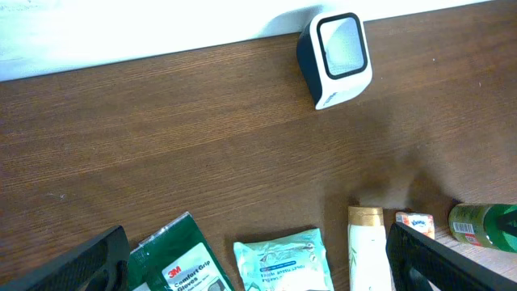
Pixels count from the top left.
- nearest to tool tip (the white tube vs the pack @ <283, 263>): pack
